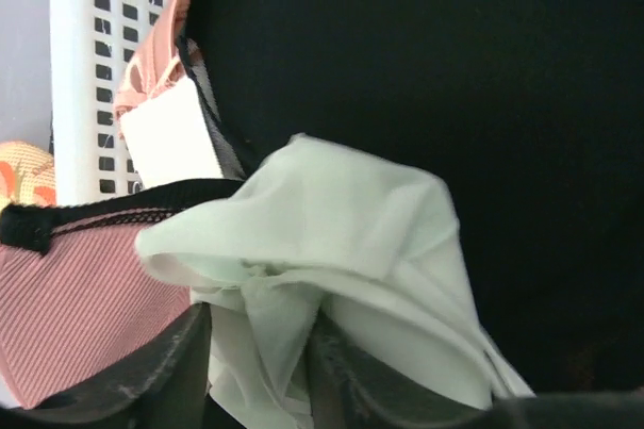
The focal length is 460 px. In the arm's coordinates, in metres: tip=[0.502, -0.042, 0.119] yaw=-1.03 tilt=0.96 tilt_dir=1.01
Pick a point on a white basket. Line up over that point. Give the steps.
White basket: at (99, 27)
Where the gripper would land: (256, 317)
Offset right in the image ≈ -0.102 m
Offset up in the image ≈ 0.125 m
Image right, in the arm's axes = (cos(yaw), sin(yaw)) = (cos(-1.03), sin(-1.03)) = (0.515, -0.857)
Image up, in the arm's axes = (-sin(yaw), cos(yaw)) = (0.857, 0.515)
Move = offset right × image right + offset up × image up = -0.102 × (0.515, -0.857) + 0.125 × (0.857, 0.515) = (0.055, 0.152) m
Goal = tip + move = (0.502, -0.042) + (0.055, 0.152) = (0.557, 0.110) m
Distance to move = √(0.055² + 0.152²) = 0.162 m
Lined up before the move (within 0.02 m)? 0.162 ≥ 0.02, so no
